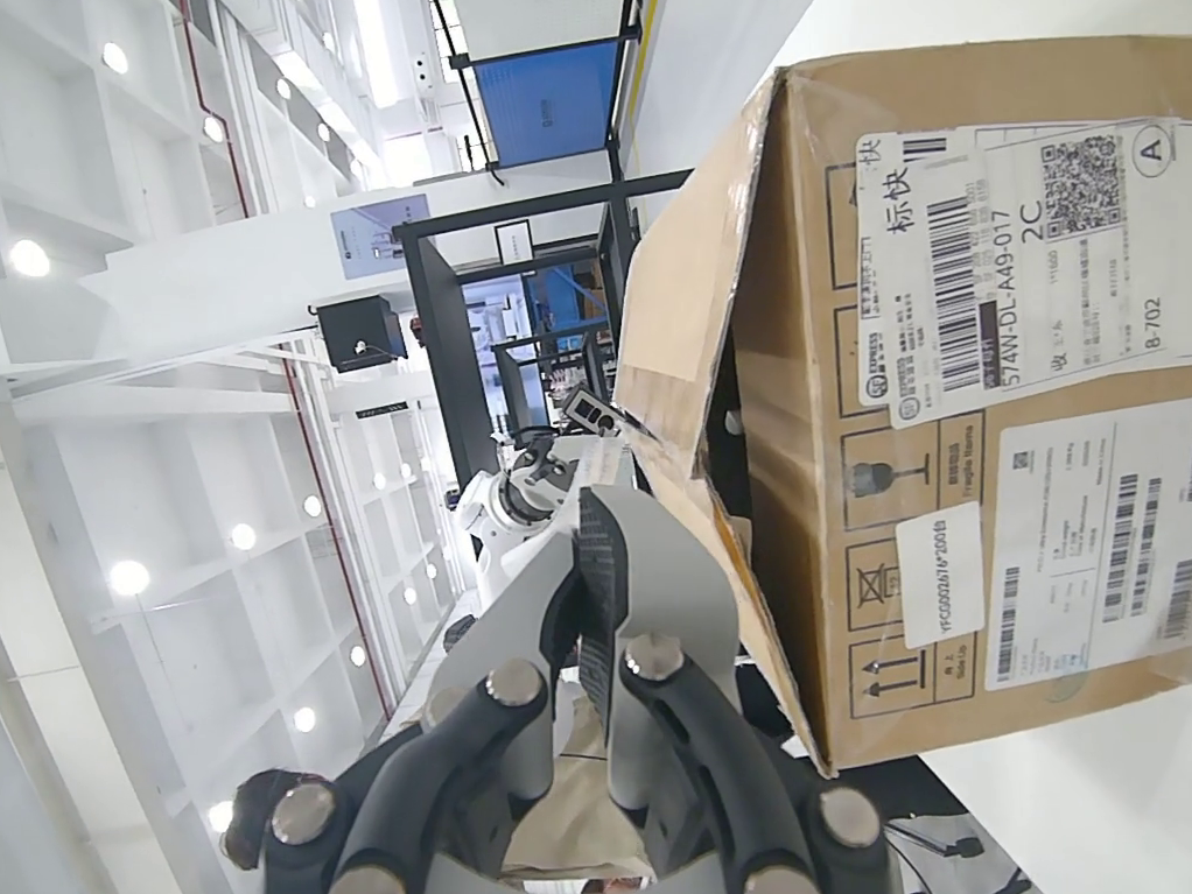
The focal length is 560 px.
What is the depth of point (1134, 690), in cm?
21.4
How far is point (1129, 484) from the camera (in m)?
0.19
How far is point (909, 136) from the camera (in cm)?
15.2
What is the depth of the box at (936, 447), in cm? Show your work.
Real span ≈ 23.9 cm
Opposite edges: (936, 47), (936, 750)
Span in pixels = 750 - 47 = 703 px
Depth = focal length × real span / span in pixels = 560 × 23.9 / 703 = 19.0 cm
